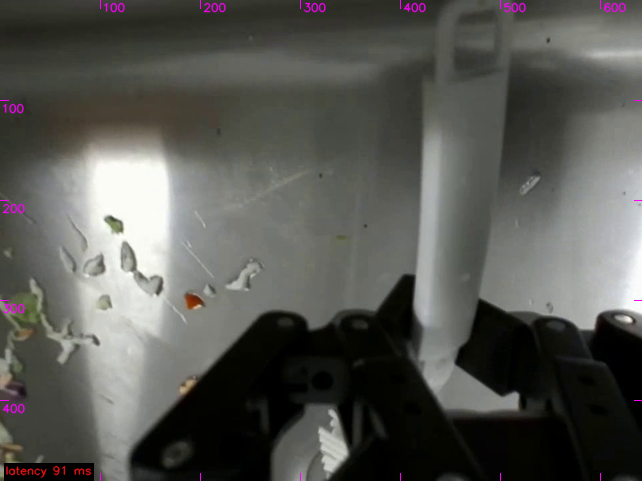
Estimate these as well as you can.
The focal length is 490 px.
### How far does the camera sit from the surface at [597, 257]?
18.7 cm

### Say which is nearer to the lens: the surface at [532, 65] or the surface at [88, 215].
the surface at [532, 65]

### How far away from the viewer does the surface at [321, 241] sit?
21.4 cm

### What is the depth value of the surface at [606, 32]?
15.4 cm

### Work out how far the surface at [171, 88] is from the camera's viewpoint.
20.0 cm

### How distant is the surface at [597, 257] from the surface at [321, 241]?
10.9 cm

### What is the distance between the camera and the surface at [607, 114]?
16.5 cm

